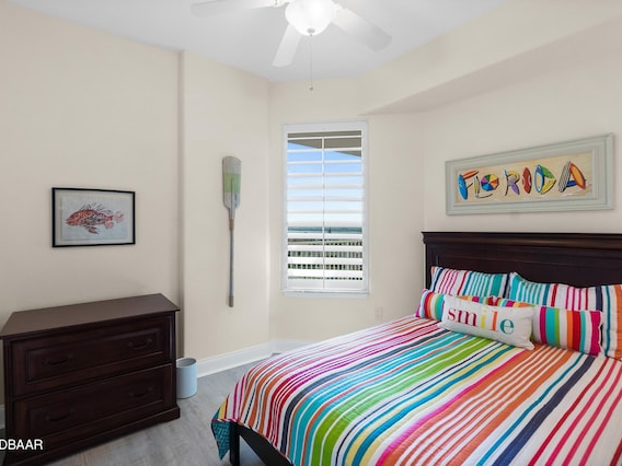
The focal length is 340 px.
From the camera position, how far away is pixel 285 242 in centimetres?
350

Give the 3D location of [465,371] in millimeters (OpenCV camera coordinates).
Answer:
(781, 699, 1738)

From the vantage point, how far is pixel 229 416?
6.06 feet

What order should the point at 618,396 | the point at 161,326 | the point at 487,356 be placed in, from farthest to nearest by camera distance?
the point at 161,326
the point at 487,356
the point at 618,396

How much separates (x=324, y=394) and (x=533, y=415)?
82 cm

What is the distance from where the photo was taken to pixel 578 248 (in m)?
2.26

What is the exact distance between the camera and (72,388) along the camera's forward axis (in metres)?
1.98

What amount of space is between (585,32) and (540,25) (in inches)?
9.6

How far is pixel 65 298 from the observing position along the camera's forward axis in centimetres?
244

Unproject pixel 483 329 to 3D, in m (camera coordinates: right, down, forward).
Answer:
(1.09, 0.62, 2.19)

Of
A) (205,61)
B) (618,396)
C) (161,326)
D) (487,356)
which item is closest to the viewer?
(618,396)

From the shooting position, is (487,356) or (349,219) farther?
(349,219)

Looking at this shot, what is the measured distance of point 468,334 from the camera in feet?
7.44

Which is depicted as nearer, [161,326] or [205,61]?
[161,326]

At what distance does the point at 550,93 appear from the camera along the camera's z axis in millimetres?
2464

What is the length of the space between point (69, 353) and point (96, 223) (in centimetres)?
100

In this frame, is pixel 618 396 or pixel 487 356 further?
pixel 487 356

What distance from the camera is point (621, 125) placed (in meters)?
2.17

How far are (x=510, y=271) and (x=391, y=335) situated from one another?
42.9 inches

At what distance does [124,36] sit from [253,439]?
302cm

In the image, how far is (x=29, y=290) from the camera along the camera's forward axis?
7.57 ft

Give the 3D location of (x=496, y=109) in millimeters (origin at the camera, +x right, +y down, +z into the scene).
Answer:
(1488, -988, 2770)

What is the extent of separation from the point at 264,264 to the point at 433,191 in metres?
1.78
